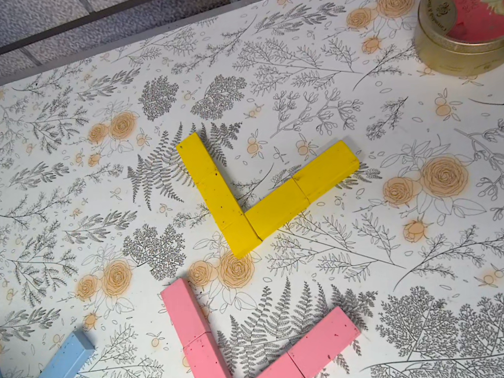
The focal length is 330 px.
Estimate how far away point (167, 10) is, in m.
0.496
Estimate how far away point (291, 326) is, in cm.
31.8
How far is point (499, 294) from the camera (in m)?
0.276
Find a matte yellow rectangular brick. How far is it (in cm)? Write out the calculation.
Location: (334, 164)
Edges: (301, 189), (352, 152)
Apparent span = √((352 − 301)² + (189 − 152)²) = 63 px
Physical span ≈ 6.1 cm
Distance = focal length × physical span ÷ apparent span = 330 × 6.1 ÷ 63 = 32.0 cm
